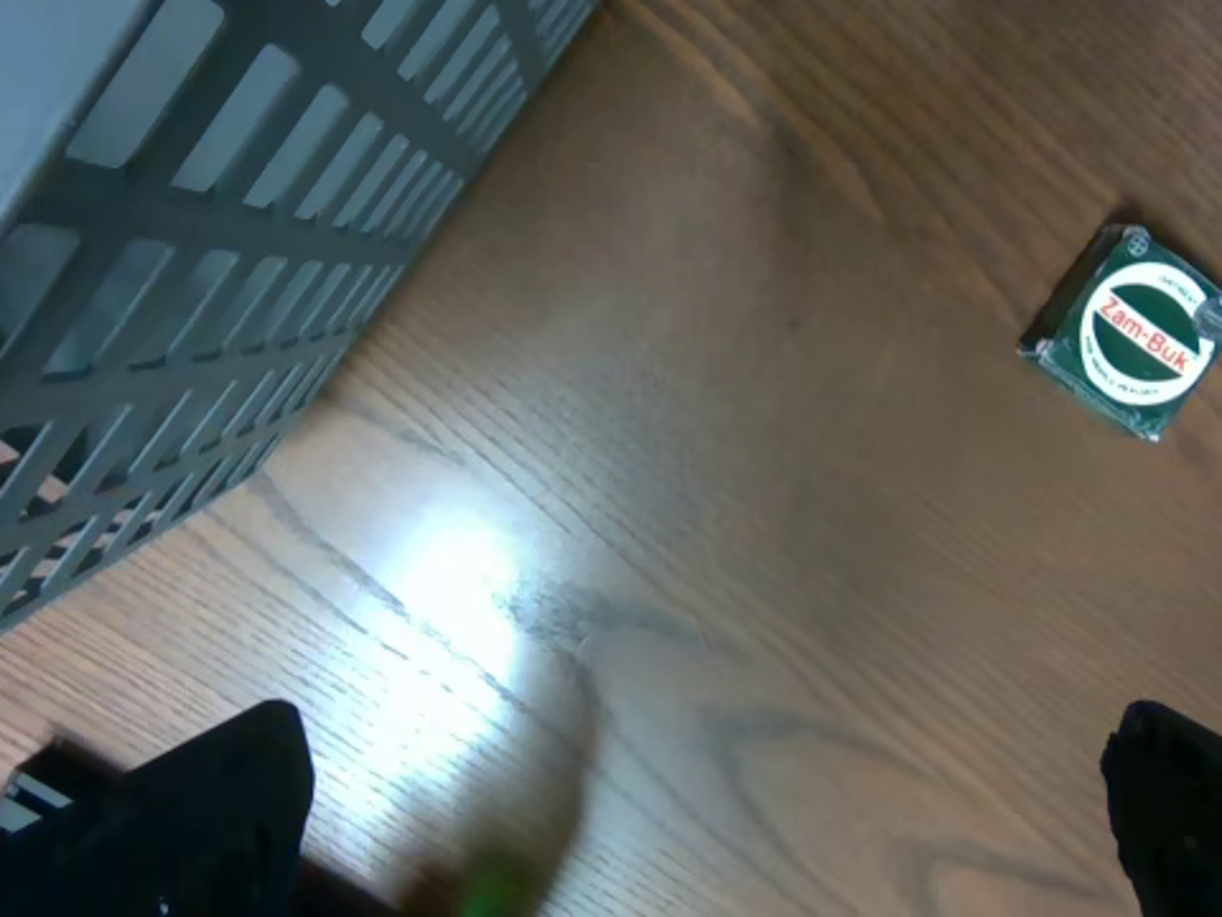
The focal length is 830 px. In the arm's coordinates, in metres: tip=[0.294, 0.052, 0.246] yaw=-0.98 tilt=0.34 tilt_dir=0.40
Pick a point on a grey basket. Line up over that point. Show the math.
Grey basket: pixel (166, 205)
Where the gripper would land: (657, 465)
Offset right in the picture ≈ -0.082 m
Offset up in the picture ≈ 0.070 m
Picture right, in the arm's axes = (cos(yaw), sin(yaw)) = (cos(-0.98), sin(-0.98)) = (0.557, -0.830)
Picture up, in the arm's axes = (-sin(yaw), cos(yaw)) = (0.830, 0.557)
Move = offset right × picture right + offset up × picture up = -0.082 × (0.557, -0.830) + 0.070 × (0.830, 0.557) = (0.012, 0.107) m
New position = tip + move = (0.294, 0.052) + (0.012, 0.107) = (0.306, 0.159) m
Length of the move = √(0.012² + 0.107²) = 0.108 m
Lined up before moving (within 0.02 m)? 0.108 ≥ 0.02, so no
